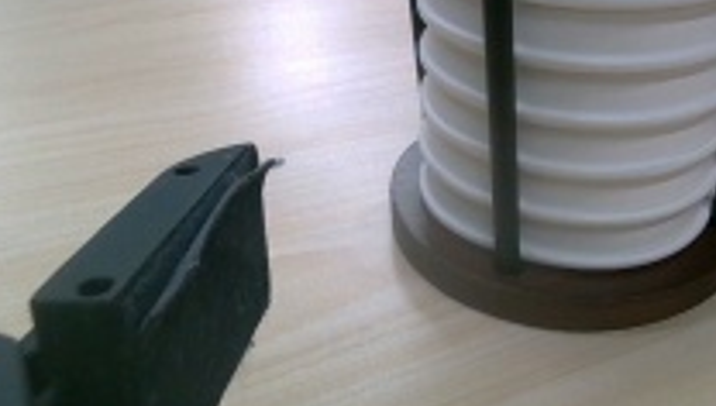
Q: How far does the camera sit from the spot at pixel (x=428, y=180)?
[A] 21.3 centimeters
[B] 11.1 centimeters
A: [A] 21.3 centimeters
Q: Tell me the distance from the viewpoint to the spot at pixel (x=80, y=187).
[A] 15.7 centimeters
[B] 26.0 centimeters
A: [B] 26.0 centimeters
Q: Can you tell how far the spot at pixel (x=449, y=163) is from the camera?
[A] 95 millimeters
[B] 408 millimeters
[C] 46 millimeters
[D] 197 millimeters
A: [D] 197 millimeters
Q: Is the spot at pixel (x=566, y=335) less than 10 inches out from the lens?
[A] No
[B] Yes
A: [B] Yes
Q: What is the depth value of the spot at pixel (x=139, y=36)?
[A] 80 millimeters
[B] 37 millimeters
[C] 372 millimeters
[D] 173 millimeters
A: [C] 372 millimeters
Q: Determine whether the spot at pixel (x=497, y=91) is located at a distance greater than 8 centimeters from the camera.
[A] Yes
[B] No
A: [A] Yes
